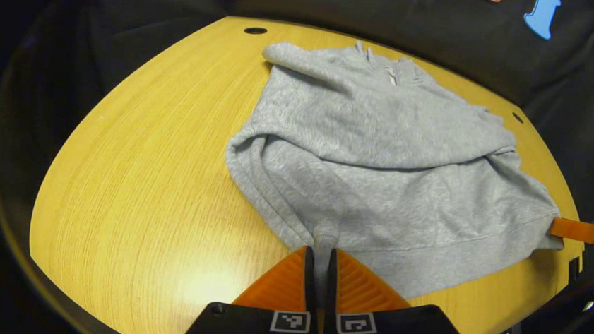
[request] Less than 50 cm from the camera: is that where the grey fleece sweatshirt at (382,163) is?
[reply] Yes
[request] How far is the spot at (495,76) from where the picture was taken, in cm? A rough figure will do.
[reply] 43
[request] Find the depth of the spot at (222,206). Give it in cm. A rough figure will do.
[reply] 18
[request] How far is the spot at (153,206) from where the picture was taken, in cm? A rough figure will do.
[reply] 17
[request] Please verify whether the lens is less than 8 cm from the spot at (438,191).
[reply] No
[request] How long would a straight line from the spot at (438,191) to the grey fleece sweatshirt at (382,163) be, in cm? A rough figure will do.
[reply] 7
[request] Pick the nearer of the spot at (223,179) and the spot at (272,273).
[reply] spot at (272,273)
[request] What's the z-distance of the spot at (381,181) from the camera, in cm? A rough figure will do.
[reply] 19
